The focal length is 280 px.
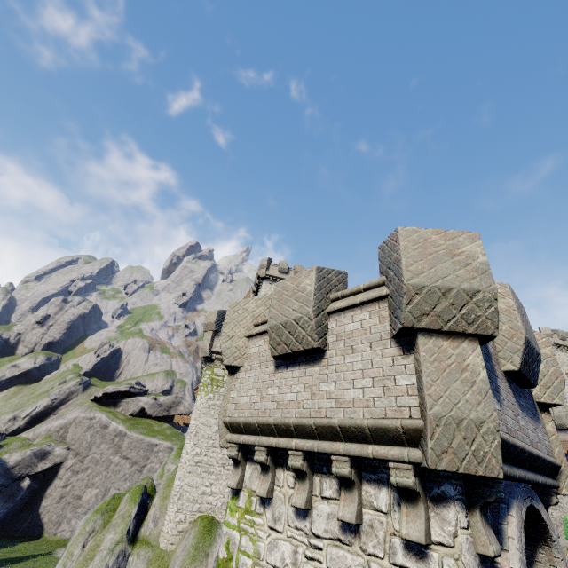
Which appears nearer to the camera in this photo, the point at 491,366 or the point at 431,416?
the point at 431,416

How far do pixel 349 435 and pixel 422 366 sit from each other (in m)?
1.63

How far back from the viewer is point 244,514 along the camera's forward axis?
5.86 meters

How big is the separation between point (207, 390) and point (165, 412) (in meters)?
47.5

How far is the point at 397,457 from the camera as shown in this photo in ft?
12.8

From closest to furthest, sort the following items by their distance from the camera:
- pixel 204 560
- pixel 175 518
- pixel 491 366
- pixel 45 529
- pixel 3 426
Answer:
pixel 491 366 → pixel 204 560 → pixel 175 518 → pixel 45 529 → pixel 3 426

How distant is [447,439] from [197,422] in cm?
2052

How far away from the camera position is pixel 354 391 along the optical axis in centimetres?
473

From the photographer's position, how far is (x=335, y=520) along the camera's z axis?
14.8ft

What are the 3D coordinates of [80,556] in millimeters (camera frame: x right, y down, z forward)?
(-11200, 15007, 15617)

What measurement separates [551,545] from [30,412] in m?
75.9

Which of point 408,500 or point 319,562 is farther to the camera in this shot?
point 319,562

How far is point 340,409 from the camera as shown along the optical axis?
15.7 feet

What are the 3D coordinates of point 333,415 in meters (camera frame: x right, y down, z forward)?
(0.84, 2.24, 4.82)

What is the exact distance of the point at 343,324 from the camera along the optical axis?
5535mm

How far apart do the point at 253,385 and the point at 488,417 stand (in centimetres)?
459

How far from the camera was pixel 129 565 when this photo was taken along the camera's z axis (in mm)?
15797

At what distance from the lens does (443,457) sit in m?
3.52

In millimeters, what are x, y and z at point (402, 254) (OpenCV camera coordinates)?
(1915, -480, 4590)

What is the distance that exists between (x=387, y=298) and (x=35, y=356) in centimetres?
9772

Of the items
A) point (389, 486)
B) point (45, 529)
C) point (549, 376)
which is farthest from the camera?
point (45, 529)

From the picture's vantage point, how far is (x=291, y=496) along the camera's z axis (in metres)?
5.27
